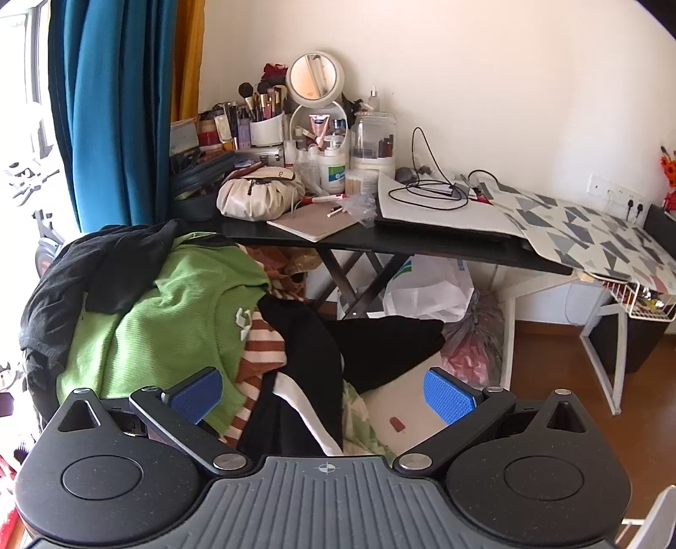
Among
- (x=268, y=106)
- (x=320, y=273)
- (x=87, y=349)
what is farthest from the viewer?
(x=320, y=273)

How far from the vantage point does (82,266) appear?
0.375 metres

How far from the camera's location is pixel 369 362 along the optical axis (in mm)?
668

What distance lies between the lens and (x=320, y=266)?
1.315 m

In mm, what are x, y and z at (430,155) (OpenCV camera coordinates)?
(405, -519, 1056)

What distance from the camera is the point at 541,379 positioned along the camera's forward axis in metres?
1.173

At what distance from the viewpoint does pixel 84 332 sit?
35.1 cm

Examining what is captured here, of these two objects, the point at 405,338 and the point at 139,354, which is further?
the point at 405,338

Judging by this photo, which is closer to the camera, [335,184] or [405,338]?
[405,338]

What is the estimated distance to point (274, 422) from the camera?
0.426 m

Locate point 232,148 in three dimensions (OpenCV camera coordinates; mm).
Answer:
(-305, -499, 971)

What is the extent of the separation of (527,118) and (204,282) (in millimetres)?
1241

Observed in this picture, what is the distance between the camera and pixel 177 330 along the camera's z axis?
38.2 centimetres

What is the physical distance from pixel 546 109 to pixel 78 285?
1.492 m

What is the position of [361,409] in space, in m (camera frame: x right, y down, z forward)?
(0.070, 0.208, 0.541)

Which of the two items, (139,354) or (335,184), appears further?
(335,184)

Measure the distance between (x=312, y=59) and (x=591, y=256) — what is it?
1.056m

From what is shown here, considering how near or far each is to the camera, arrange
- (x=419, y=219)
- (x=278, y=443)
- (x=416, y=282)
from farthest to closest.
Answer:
(x=416, y=282), (x=419, y=219), (x=278, y=443)

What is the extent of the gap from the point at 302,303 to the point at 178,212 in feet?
1.629

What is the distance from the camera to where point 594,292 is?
1.228 meters

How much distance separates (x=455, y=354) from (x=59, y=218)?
1970 millimetres

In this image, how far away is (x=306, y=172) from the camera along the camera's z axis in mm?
941

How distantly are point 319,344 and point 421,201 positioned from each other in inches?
20.62
